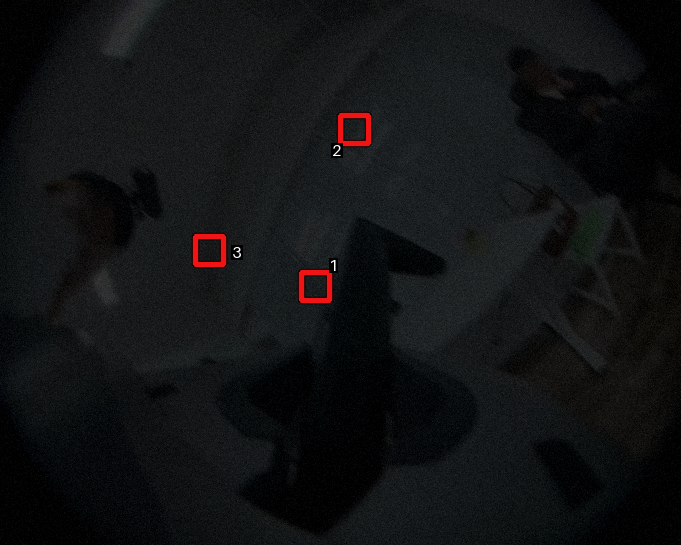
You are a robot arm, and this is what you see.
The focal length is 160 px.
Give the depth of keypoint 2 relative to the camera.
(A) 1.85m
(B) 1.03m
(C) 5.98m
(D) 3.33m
B
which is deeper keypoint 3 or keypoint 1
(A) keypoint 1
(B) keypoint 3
B
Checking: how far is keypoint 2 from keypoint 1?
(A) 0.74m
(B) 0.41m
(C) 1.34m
C
